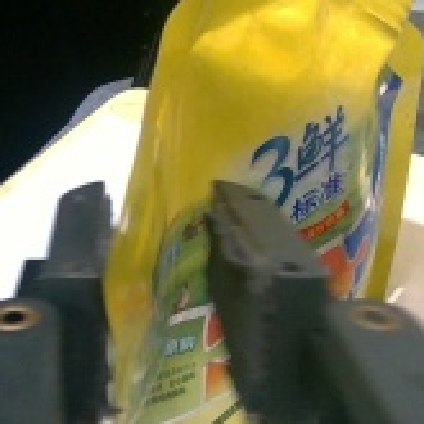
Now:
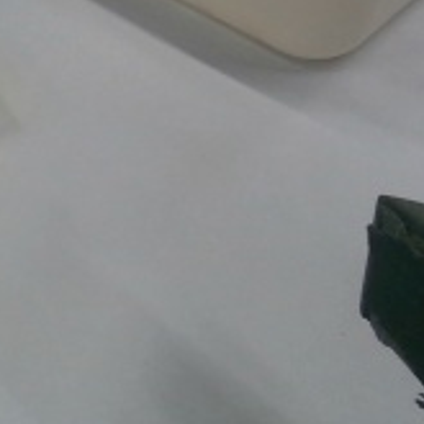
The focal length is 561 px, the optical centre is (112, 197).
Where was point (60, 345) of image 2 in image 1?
out of view
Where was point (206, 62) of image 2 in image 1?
out of view
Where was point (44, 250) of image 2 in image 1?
out of view
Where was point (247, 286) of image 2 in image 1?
out of view
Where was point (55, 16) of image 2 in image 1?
out of view
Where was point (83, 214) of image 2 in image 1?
out of view
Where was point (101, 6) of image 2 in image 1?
out of view
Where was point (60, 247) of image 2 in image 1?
out of view
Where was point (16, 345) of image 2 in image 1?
out of view
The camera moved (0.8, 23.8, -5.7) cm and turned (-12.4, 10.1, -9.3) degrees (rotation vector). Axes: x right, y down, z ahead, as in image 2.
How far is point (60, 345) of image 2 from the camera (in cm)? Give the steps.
In image 1: out of view, so can't triangulate
Depth by eye ≈ 15.7 cm
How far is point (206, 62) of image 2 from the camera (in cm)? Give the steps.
In image 1: out of view, so can't triangulate
Depth by eye ≈ 22.3 cm
